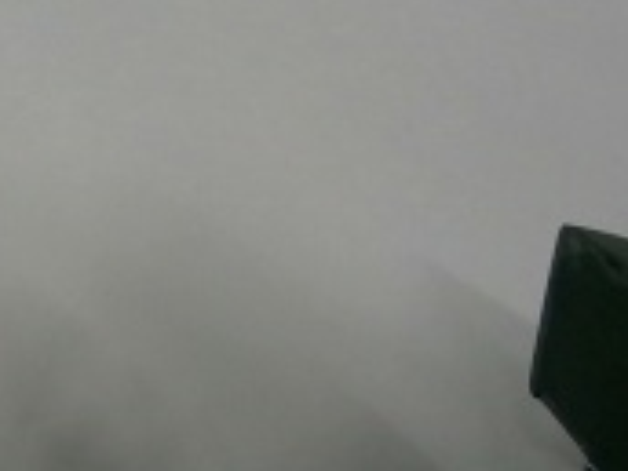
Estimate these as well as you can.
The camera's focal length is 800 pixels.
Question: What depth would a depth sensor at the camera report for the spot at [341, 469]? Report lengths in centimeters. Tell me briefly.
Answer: Around 14 centimetres.

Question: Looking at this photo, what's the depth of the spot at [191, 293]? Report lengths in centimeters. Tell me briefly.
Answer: Close to 15 centimetres.

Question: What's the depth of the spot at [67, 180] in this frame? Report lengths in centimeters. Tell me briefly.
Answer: Roughly 16 centimetres from the viewpoint.

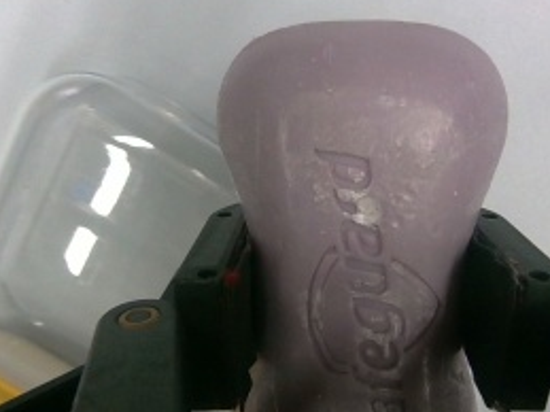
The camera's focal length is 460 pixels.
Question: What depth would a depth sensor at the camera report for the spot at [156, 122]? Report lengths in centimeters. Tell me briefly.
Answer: Around 15 centimetres.

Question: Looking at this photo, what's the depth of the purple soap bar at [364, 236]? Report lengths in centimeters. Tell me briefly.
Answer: Close to 7 centimetres.

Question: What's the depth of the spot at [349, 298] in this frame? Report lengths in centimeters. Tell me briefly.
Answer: Roughly 7 centimetres from the viewpoint.

